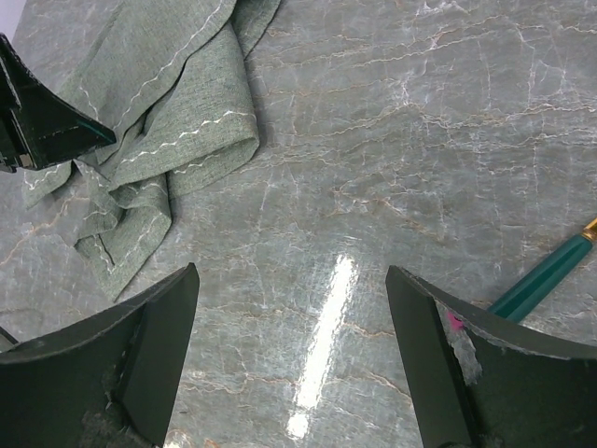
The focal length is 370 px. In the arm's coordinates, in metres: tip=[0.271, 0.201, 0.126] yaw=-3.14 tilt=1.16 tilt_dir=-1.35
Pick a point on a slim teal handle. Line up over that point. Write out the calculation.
Slim teal handle: at (541, 281)
Spot straight below the gripper: (368, 291)
Error right in the image ≈ 0.099 m
Error up in the image ≈ 0.002 m
Image right, in the arm's axes = (cos(yaw), sin(yaw)) = (cos(-3.14), sin(-3.14)) = (-1.000, -0.002)
Image up, in the arm's axes = (-sin(yaw), cos(yaw)) = (0.002, -1.000)
Move = error right × image right + error up × image up = 0.099 × (-1.000, -0.002) + 0.002 × (0.002, -1.000) = (-0.099, -0.002) m
New position = tip + move = (0.271, 0.201) + (-0.099, -0.002) = (0.172, 0.199) m
Length of the move = √((-0.099)² + (-0.002)²) = 0.099 m
Already lined up (within 0.02 m)? 0.099 ≥ 0.02, so no
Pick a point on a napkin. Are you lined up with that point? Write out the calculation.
Napkin: at (159, 140)
Spot straight below the gripper: (368, 291)
Error right in the image ≈ -0.168 m
Error up in the image ≈ 0.133 m
Image right, in the arm's axes = (cos(yaw), sin(yaw)) = (cos(-3.14), sin(-3.14)) = (-1.000, -0.002)
Image up, in the arm's axes = (-sin(yaw), cos(yaw)) = (0.002, -1.000)
Move = error right × image right + error up × image up = -0.168 × (-1.000, -0.002) + 0.133 × (0.002, -1.000) = (0.168, -0.133) m
New position = tip + move = (0.271, 0.201) + (0.168, -0.133) = (0.439, 0.068) m
Length of the move = √(0.168² + (-0.133)²) = 0.214 m
Lined up (within 0.02 m)? 0.214 ≥ 0.02, so no
